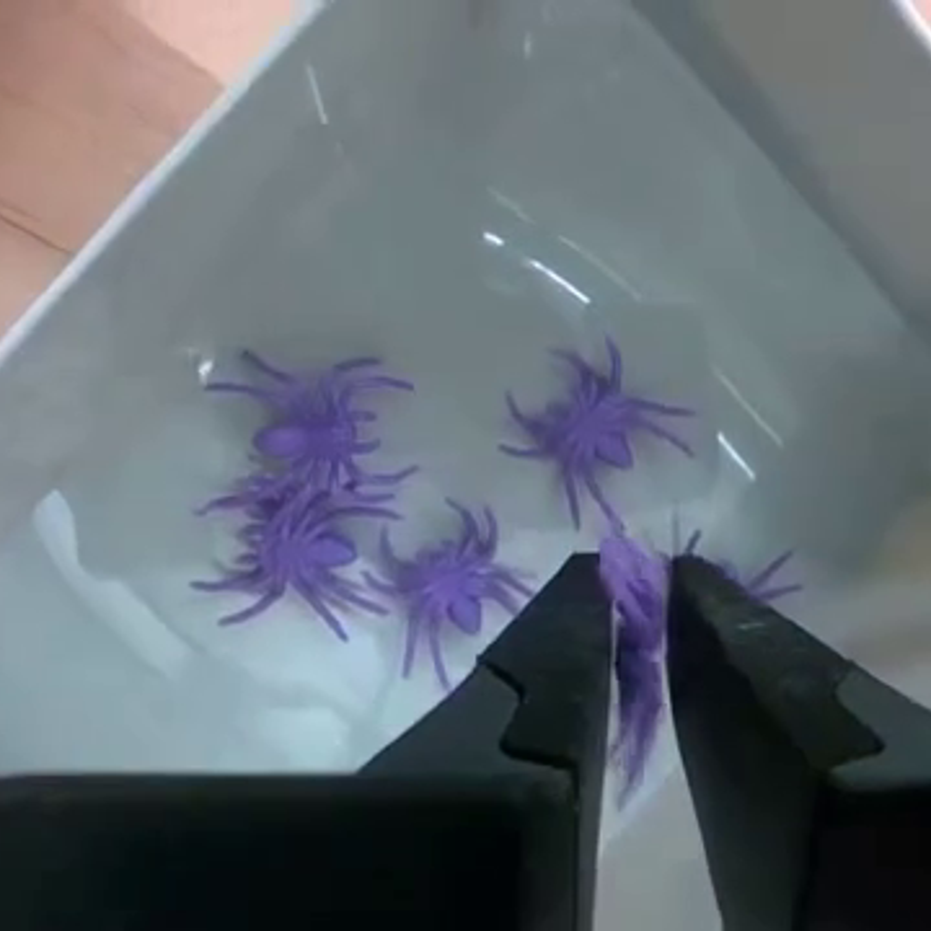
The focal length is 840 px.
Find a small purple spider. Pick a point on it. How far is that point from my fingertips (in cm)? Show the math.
Where the fingertips would meet: pixel (654, 605), depth: about 10.9 cm
Small purple spider: pixel (311, 438), depth: about 13.9 cm
Forward = object depth - fingertip depth = 13.9 - 10.9 = 3.0 cm
Right of the fingertips: about -5.4 cm
Down from the fingertips: about -2.2 cm
Distance = sqrt(forward^2 + right^2 + down^2) = sqrt(3.0^2 + (-5.4)^2 + (-2.2)^2) = 6.6 cm
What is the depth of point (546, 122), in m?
0.14
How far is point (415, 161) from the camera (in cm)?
13.3
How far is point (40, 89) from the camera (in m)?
0.12
